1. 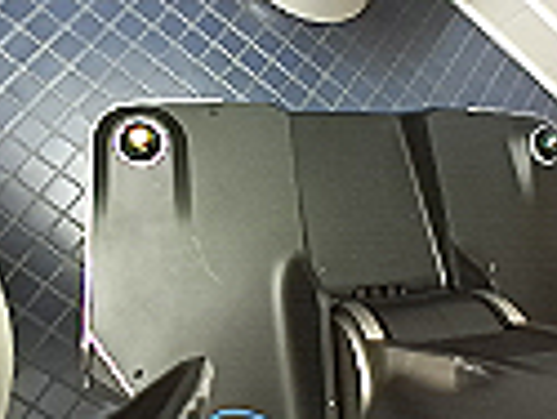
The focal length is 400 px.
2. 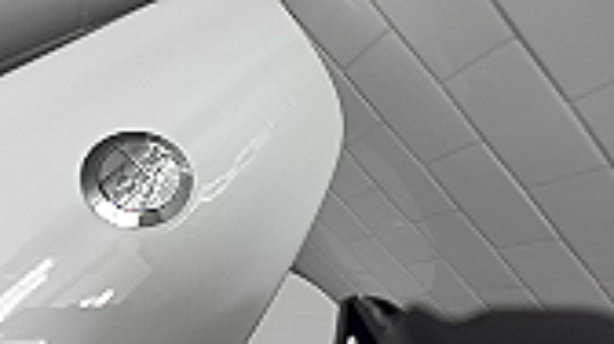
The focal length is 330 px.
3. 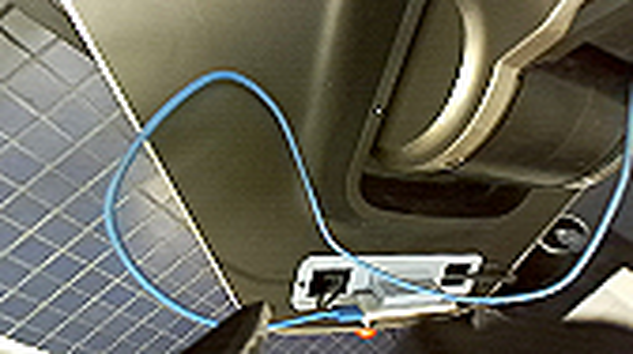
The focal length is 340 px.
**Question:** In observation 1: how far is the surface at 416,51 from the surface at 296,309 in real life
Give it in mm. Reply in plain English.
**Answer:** Measured in 3D, the distance from the surface at 296,309 to the surface at 416,51 is 692 mm.

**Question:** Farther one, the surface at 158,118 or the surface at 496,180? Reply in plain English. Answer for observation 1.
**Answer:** Measured from the camera, the farther of the surface at 158,118 and the surface at 496,180 is the surface at 496,180.

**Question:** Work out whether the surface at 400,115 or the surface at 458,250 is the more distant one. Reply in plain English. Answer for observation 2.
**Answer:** Seen from the camera, of the surface at 400,115 and the surface at 458,250 the further one is the surface at 458,250.

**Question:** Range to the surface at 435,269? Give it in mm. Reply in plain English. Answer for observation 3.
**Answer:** In camera coordinates, the surface at 435,269 has a depth of 352 mm.

